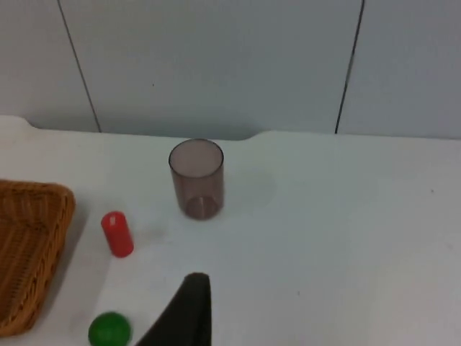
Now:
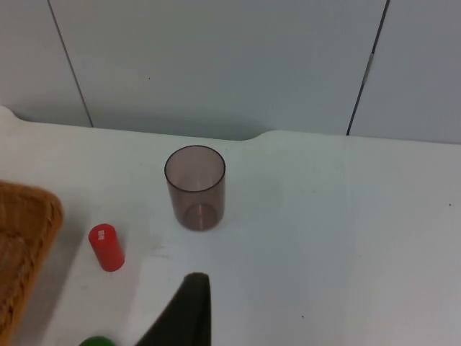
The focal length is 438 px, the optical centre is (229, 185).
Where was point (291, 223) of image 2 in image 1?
[285, 210]
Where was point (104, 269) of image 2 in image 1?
[115, 255]
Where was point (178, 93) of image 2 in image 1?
[179, 97]
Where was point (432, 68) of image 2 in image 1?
[408, 65]
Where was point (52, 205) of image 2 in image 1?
[66, 197]
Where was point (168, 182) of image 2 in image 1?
[172, 171]
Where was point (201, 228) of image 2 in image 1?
[202, 216]
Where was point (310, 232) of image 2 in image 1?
[303, 218]
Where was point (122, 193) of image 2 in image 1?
[129, 189]
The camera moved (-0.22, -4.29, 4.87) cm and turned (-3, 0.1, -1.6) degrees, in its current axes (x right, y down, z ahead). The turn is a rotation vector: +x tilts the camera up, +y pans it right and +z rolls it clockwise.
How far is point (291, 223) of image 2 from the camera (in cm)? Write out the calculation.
In image 1: (285, 210)
Lens distortion: small
Corrected for the turn = (285, 210) rotated by (3, -0.1, 1.6) degrees = (284, 189)
Parallax in y = 189 - 223 = -34 px
Pixels from centre = 189 - 185 = 4 px
Depth = (focal length · move down - pixels from centre · move ahead) / parallax = (438 · (-4.29) - 4 · 4.87) / (-34) = (-1879.02 - 19.48) / (-34) = -1898.5 / (-34) = 55.8 cm
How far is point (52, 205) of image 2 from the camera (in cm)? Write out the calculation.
In image 1: (66, 197)
Lens distortion: small
Corrected for the turn = (66, 197) rotated by (3, -0.1, 1.6) degrees = (65, 169)
Parallax in y = 169 - 205 = -36 px
Pixels from centre = 169 - 185 = -16 px
Depth = (focal length · move down - pixels from centre · move ahead) / parallax = (438 · (-4.29) - (-16) · 4.87) / (-36) = (-1879.02 - (-77.92)) / (-36) = -1801.1 / (-36) = 50.0 cm
